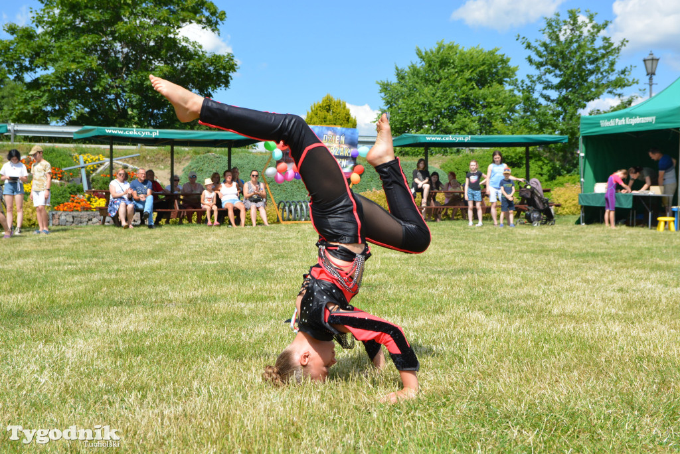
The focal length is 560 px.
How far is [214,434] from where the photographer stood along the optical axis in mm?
2600

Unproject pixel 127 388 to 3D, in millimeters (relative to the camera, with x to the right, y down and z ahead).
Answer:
(-1225, 933, 3240)

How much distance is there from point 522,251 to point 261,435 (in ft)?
26.3

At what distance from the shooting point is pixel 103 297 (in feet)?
19.0

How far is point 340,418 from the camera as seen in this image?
9.13 ft

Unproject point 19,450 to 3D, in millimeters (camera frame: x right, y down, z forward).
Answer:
(-1387, 967, 2430)

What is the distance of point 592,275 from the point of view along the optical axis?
23.1 ft

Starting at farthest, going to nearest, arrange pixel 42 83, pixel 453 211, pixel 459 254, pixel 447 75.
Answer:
1. pixel 447 75
2. pixel 42 83
3. pixel 453 211
4. pixel 459 254

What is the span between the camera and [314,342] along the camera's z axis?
127 inches

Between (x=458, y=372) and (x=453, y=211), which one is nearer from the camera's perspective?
(x=458, y=372)

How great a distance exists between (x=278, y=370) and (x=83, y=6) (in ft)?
130

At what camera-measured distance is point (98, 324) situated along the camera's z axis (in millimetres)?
4672

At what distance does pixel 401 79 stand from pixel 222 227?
44.2 metres

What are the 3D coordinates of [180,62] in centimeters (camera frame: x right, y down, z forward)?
(-1100, -1142, 3884)

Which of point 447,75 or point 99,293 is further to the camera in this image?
point 447,75

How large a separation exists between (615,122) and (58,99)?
3420cm

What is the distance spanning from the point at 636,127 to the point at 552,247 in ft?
21.0

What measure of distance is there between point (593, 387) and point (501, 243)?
8.30 m

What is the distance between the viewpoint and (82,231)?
14.0 meters

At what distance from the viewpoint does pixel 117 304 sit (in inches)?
215

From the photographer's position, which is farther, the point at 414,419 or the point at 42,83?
the point at 42,83

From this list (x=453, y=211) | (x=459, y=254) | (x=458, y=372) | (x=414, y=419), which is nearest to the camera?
(x=414, y=419)

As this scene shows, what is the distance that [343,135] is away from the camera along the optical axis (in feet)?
56.3
